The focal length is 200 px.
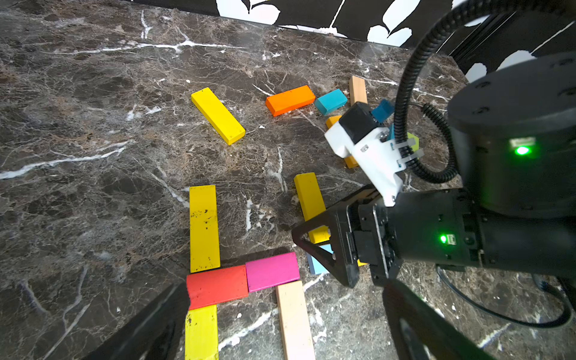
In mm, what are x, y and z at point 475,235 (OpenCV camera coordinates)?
(132, 39, 137)

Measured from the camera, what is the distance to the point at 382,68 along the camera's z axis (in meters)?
0.49

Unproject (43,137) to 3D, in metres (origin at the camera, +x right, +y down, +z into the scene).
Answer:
(-0.277, -0.040, 0.233)

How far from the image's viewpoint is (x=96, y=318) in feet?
0.61

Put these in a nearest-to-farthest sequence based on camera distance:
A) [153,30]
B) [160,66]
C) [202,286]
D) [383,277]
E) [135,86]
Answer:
[383,277]
[202,286]
[135,86]
[160,66]
[153,30]

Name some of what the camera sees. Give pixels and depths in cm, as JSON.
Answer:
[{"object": "red bar", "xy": [217, 287], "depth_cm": 20.7}, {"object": "pink bar", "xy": [271, 271], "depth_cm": 22.7}, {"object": "tan bar", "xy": [295, 321], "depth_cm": 21.3}]

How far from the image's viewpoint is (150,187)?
0.796ft

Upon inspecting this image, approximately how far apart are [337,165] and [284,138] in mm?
96

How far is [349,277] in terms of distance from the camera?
0.561 ft

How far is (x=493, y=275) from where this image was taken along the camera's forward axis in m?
0.33

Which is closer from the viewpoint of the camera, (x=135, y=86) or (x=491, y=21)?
(x=135, y=86)

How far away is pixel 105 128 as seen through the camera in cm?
25.7

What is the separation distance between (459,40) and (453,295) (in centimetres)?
71.2

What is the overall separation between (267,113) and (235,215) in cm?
17.0

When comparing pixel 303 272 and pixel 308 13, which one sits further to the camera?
pixel 308 13

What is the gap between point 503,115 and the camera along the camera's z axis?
9.3 cm

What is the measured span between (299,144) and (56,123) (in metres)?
0.31

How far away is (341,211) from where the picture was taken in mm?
167
